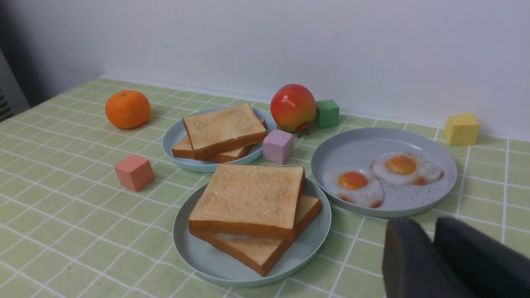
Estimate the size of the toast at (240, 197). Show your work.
True size: about 11.6 cm
Endpoints: (202, 194), (298, 203)
Size in the image = sqrt((298 - 202)^2 + (203 - 194)^2) = 96 px
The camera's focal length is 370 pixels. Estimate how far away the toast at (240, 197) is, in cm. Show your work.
Distance = focal length * true size / size in the image = 370 * 11.6 / 96 = 44.7 cm
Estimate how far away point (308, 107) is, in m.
0.60
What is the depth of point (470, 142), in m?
0.55
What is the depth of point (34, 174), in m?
0.63
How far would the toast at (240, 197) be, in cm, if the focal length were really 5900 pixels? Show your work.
Distance = focal length * true size / size in the image = 5900 * 11.6 / 96 = 712.9 cm
